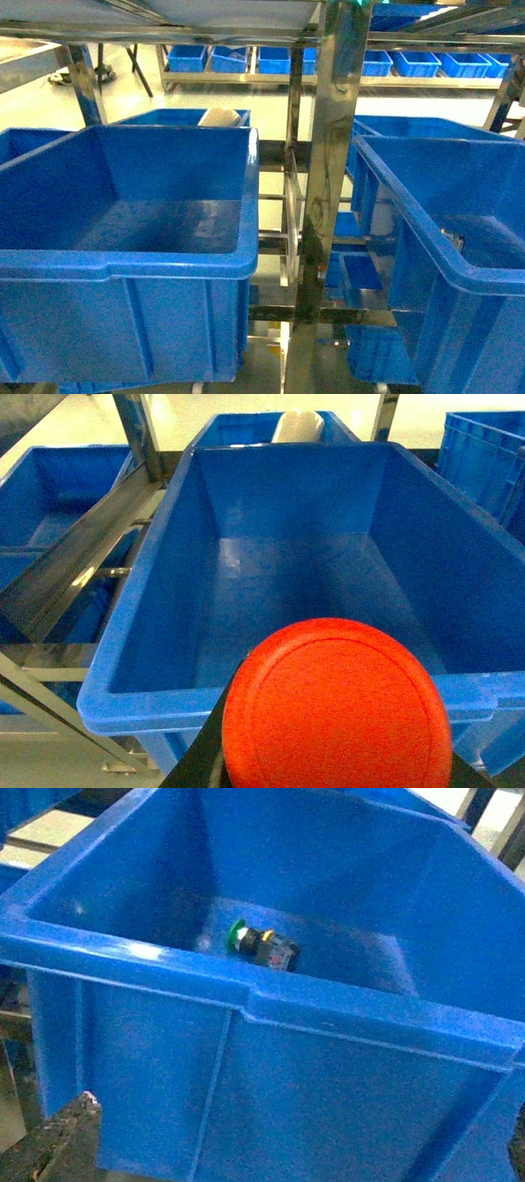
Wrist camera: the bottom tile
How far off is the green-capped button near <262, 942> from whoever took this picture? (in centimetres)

52.9 centimetres.

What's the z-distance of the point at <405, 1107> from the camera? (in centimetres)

25.0 centimetres.

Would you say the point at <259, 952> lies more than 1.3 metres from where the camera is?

No.

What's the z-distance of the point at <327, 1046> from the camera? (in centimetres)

23.0 centimetres.

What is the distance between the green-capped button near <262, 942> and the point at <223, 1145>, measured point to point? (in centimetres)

28.9 centimetres.

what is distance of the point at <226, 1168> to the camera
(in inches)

11.3 inches.

